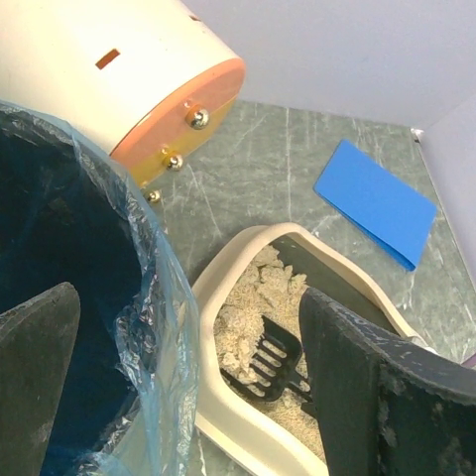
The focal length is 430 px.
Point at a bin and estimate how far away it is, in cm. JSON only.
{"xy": [153, 258], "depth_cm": 25.4}
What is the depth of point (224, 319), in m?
0.532
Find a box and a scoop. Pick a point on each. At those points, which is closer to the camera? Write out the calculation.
Box: pixel (376, 203), depth ≈ 77.0 cm
Scoop: pixel (272, 357), depth ≈ 55.3 cm
Comparison: 55.3 < 77.0
Closer to the camera: scoop
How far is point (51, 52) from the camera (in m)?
0.348
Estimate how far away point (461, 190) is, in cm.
88.7
